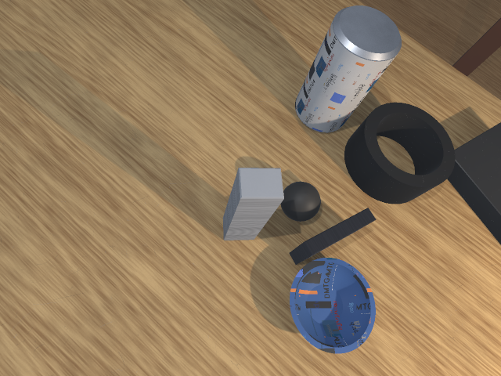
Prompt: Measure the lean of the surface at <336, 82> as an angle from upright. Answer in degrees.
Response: 0 degrees.

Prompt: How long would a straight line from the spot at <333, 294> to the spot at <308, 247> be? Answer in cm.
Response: 7 centimetres.

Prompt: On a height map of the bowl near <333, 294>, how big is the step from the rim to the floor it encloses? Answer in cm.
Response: 2 centimetres.

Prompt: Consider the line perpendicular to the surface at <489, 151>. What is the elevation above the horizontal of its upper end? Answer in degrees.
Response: 90 degrees.

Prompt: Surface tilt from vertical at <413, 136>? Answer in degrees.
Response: 0 degrees.

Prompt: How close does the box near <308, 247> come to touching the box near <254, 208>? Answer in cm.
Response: 4 centimetres.

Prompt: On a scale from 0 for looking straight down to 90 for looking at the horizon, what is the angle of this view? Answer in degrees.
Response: 25 degrees.

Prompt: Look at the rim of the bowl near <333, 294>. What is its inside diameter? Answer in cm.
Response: 7 centimetres.

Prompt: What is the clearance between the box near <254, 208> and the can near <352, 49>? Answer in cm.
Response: 13 centimetres.

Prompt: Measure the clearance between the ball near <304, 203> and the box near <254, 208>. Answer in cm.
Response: 3 centimetres.

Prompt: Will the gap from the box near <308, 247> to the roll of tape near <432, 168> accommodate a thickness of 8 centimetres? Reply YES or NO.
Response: NO.

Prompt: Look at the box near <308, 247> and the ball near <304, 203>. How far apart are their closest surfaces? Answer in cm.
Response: 2 centimetres.

